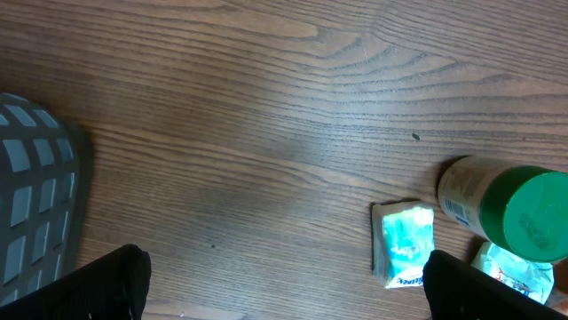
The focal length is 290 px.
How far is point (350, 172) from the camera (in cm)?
27.3
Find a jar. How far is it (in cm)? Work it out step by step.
Position in the image: (503, 196)
Edge pixels: (498, 244), (513, 162)
Size in pixels = sqrt((513 - 498)^2 + (244 - 162)^2) = 83 px
Real size: about 6.2 cm
Distance from the camera = focal length * real size / size in pixels = 290 * 6.2 / 83 = 21.7 cm
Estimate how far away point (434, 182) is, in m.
0.277
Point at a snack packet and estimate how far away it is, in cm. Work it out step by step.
Position in the image: (403, 220)
Edge pixels: (402, 203), (402, 286)
Size in pixels = 286 - 203 = 83 px
Real size: about 7.5 cm
Distance from the camera = focal length * real size / size in pixels = 290 * 7.5 / 83 = 26.2 cm
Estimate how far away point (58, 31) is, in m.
0.247
